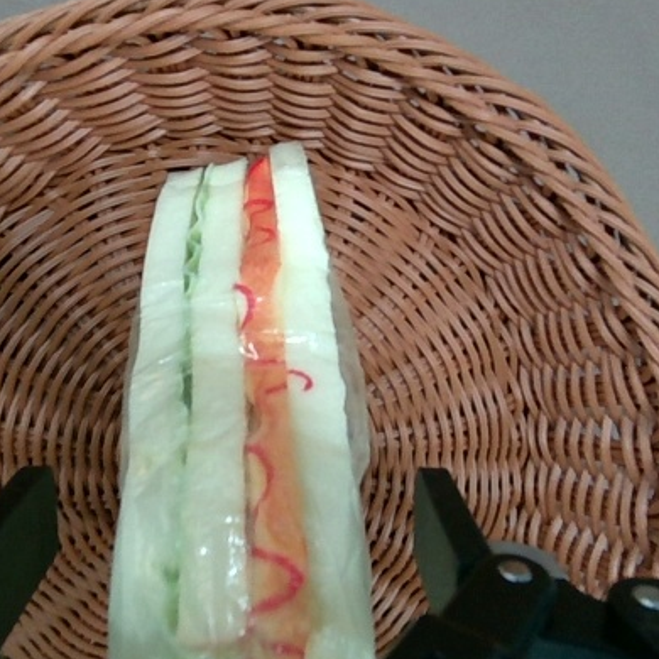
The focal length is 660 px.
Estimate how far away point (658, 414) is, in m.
0.194
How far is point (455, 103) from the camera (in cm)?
18.4
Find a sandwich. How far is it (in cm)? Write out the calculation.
Pixel: (244, 426)
Endpoints: (125, 406), (365, 406)
Size in pixels = 365 - 125 = 240 px
Real size ≈ 5.5 cm
Depth = focal length · real size / size in pixels = 660 · 5.5 / 240 = 15.1 cm
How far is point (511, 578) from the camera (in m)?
0.104
